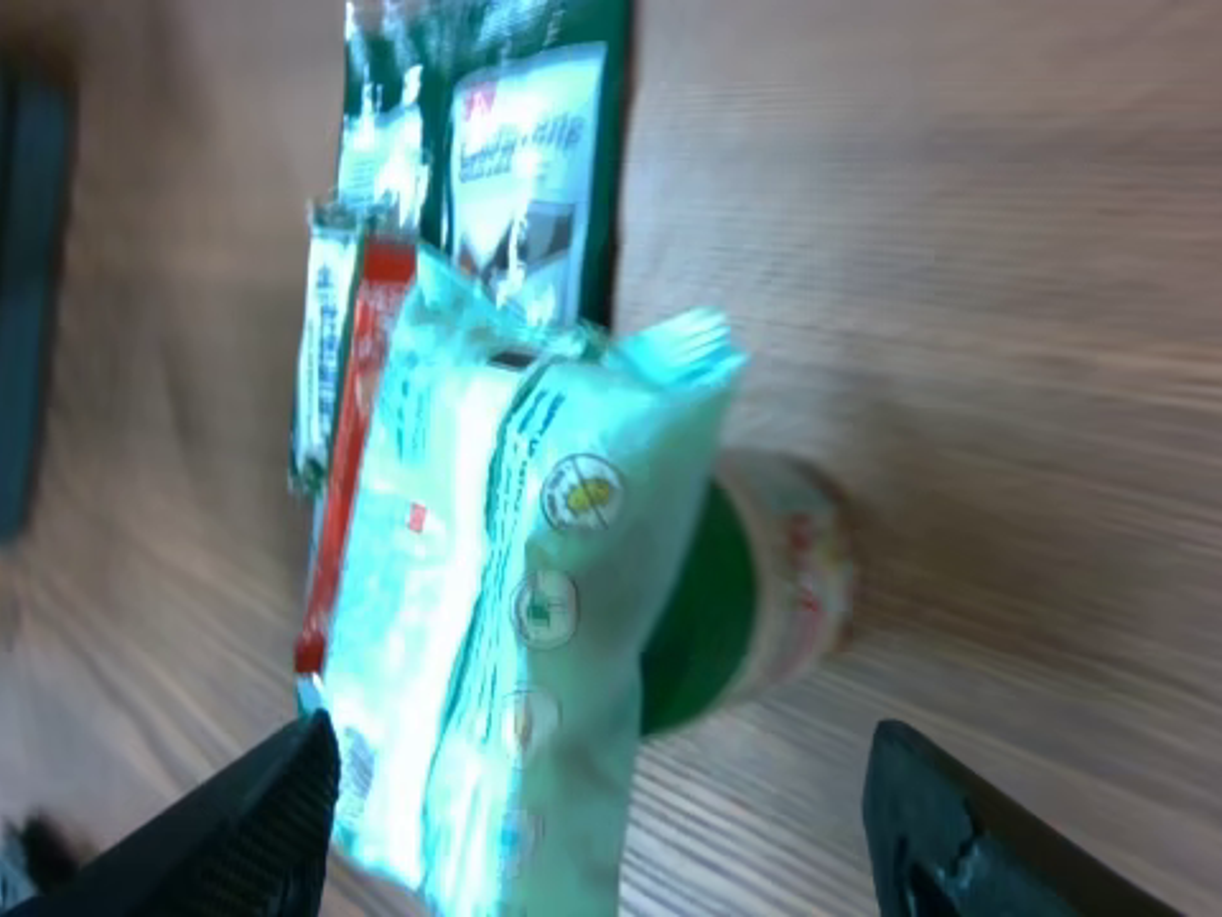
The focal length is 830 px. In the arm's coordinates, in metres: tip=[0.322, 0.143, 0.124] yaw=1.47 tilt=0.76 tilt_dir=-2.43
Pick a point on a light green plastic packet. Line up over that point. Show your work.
Light green plastic packet: pixel (543, 429)
Where the gripper would land: (912, 626)
Gap right in the picture ~ -0.021 m
Gap up in the picture ~ 0.041 m
Picture right, in the arm's axes = (cos(yaw), sin(yaw)) = (cos(1.47), sin(1.47)) = (0.101, 0.995)
Picture up, in the arm's axes = (-sin(yaw), cos(yaw)) = (-0.995, 0.101)
Move = gap right * picture right + gap up * picture up = -0.021 * (0.101, 0.995) + 0.041 * (-0.995, 0.101) = (-0.043, -0.017) m
Goal = tip + move = (0.322, 0.143) + (-0.043, -0.017) = (0.279, 0.126) m
Length of the move = sqrt((-0.043)**2 + (-0.017)**2) = 0.046 m
Already lined up (within 0.02 m)? 0.046 >= 0.02, so no
